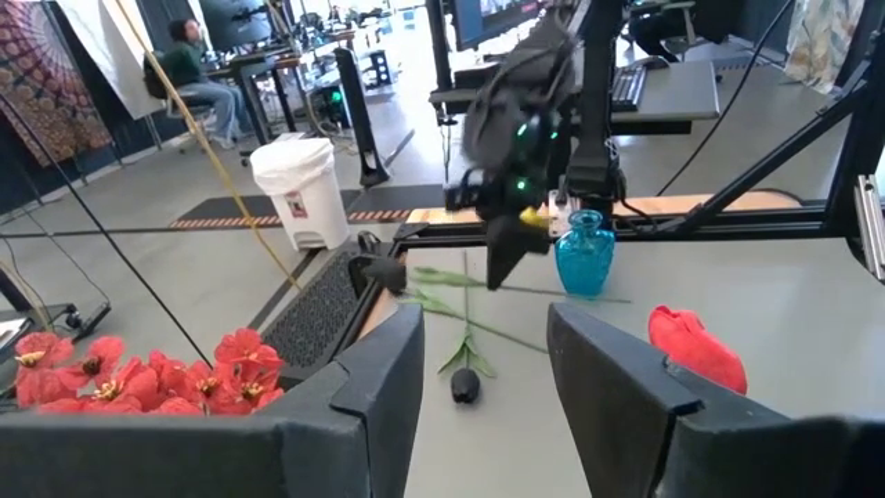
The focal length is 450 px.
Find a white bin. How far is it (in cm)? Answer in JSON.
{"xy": [293, 163], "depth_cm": 232.5}
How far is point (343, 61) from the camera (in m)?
3.15
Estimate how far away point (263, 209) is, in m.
3.25
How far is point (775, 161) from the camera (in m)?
0.65
